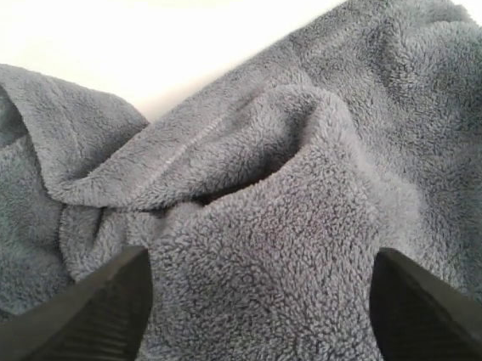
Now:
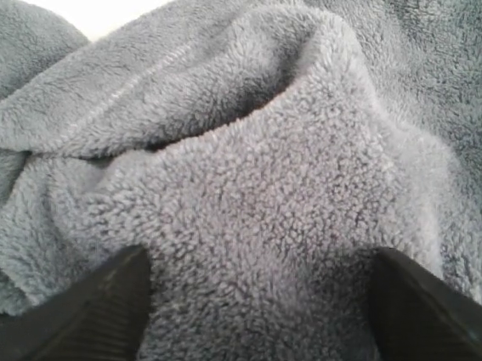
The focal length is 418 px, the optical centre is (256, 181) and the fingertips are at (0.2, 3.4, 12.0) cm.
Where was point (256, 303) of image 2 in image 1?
[275, 317]
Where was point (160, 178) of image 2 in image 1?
[208, 226]
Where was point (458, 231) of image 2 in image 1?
[429, 260]
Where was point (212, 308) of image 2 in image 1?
[247, 317]
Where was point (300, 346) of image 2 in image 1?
[314, 349]
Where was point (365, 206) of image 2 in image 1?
[356, 236]
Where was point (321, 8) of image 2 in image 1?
[321, 85]
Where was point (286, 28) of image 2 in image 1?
[294, 104]
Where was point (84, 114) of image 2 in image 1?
[148, 178]
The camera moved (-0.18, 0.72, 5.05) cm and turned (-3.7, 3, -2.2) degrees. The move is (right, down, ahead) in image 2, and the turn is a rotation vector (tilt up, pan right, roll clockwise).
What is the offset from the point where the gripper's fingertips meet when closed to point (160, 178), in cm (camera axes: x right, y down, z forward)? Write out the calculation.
Match in image 1: (208, 226)
Lens distortion: small
Corrected for the turn = (208, 226) rotated by (3.7, -3, 2.2) degrees = (185, 197)
Disparity in x = 185 - 160 = 25 px
Pixels from centre = 185 - 256 = -71 px
Depth = (focal length * move right - pixels from centre * move ahead) / disparity = (418 * (-0.18) - (-71) * 5.05) / 25 = (-75.24 - (-358.55)) / 25 = 283.31 / 25 = 11.3 cm
Right of the camera = (x - centre x) * depth / focal length = (160 - 256) * 11.3 / 418 = -2.6 cm
Down from the camera = (y - centre y) * depth / focal length = (178 - 181) * 11.3 / 418 = -0.1 cm
From the fingertips = (right, down, depth) - fingertips = (-2.6, -0.1, 11.3) - (0.2, 3.4, 12.0) = (-2.8, -3.5, -0.7) cm
Between the fingers? no
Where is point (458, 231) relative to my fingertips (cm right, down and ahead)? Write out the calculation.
Match in image 1: (429, 260)
Lens distortion: small
Corrected for the turn = (429, 260) rotated by (3.7, -3, 2.2) degrees = (400, 237)
Disparity in x = 400 - 458 = -58 px
Pixels from centre = 400 - 256 = 144 px
Depth = (focal length * move right - pixels from centre * move ahead) / disparity = (418 * (-0.18) - 144 * 5.05) / (-58) = (-75.24 - 727.2) / (-58) = -802.44 / (-58) = 13.8 cm
Right of the camera = (x - centre x) * depth / focal length = (458 - 256) * 13.8 / 418 = 6.7 cm
Down from the camera = (y - centre y) * depth / focal length = (231 - 181) * 13.8 / 418 = 1.7 cm
From the fingertips = (right, down, depth) - fingertips = (6.7, 1.7, 13.8) - (0.2, 3.4, 12.0) = (6.5, -1.7, 1.8) cm
Between the fingers? no
